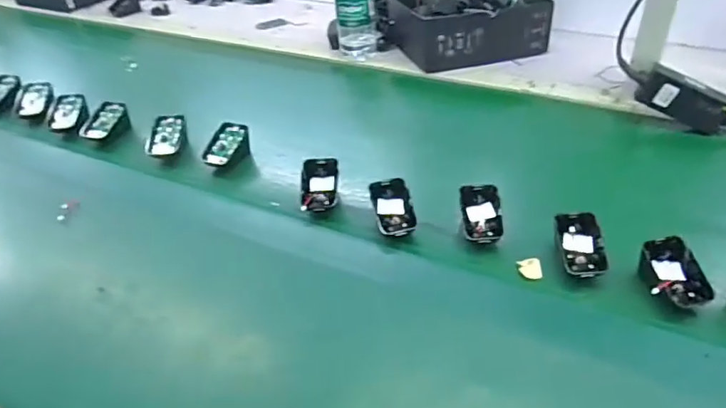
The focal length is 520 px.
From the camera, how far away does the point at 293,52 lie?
99.8 cm

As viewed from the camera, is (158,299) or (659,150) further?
(659,150)

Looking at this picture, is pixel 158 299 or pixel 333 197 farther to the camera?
pixel 333 197

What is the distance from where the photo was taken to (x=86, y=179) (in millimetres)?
707

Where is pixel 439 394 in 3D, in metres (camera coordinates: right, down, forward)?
(0.064, 0.160, 0.429)

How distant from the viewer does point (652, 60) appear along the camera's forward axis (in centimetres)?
68.4

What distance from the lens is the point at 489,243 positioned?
0.544 m

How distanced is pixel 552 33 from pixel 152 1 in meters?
0.932

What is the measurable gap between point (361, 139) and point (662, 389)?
2.493ft

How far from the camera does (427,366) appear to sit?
44.8 cm

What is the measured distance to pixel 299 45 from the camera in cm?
100.6

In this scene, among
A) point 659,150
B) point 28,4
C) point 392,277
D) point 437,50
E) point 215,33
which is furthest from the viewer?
point 28,4

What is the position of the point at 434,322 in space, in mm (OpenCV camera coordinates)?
(66, 110, 474)

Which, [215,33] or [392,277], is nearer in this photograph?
[392,277]

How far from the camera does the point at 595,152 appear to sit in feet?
2.772

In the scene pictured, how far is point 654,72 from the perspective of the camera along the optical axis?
66.8 centimetres

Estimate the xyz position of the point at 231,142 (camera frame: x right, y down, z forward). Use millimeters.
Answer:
(-176, -83, 703)

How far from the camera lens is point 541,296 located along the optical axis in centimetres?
48.5

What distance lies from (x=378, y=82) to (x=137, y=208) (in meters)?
0.542

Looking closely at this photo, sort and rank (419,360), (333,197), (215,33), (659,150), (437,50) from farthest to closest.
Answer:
(215,33) > (437,50) > (659,150) > (333,197) > (419,360)

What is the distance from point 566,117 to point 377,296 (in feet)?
1.794

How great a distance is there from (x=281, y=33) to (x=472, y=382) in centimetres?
83.8

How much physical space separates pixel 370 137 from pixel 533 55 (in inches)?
13.84
